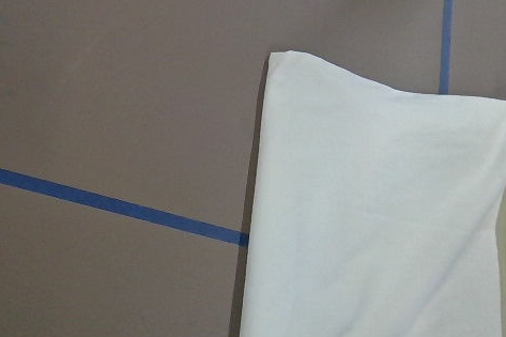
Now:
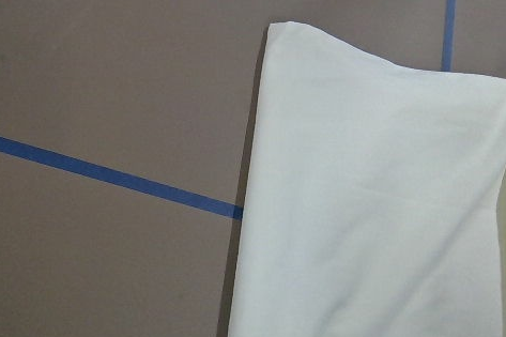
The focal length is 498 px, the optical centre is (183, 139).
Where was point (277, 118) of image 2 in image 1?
[280, 145]
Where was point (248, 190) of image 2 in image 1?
[253, 217]
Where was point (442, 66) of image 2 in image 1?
[440, 89]
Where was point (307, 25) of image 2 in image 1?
[307, 53]
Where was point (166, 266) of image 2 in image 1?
[175, 295]
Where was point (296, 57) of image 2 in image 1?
[297, 85]
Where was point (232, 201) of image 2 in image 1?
[238, 228]
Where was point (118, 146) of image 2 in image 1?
[126, 177]
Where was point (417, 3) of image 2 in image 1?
[414, 28]
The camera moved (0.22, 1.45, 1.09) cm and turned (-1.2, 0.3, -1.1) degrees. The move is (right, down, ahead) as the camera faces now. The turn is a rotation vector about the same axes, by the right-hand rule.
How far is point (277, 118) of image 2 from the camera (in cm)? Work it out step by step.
Same point in image 1: (280, 145)
Lens distortion: small
Corrected for the turn = (280, 145) rotated by (1.2, -0.3, 1.1) degrees = (277, 136)
Parallax in y = 136 - 118 = 18 px
Pixels from centre = 136 - 139 = -3 px
Depth = (focal length * move down - pixels from centre * move ahead) / parallax = (498 * 1.45 - (-3) * 1.09) / 18 = (722.1 - (-3.27)) / 18 = 725.37 / 18 = 40.3 cm
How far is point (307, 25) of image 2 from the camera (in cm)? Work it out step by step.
Same point in image 1: (307, 53)
Lens distortion: small
Corrected for the turn = (307, 53) rotated by (1.2, -0.3, 1.1) degrees = (306, 45)
Parallax in y = 45 - 25 = 20 px
Pixels from centre = 45 - 139 = -94 px
Depth = (focal length * move down - pixels from centre * move ahead) / parallax = (498 * 1.45 - (-94) * 1.09) / 20 = (722.1 - (-102.46)) / 20 = 824.56 / 20 = 41.2 cm
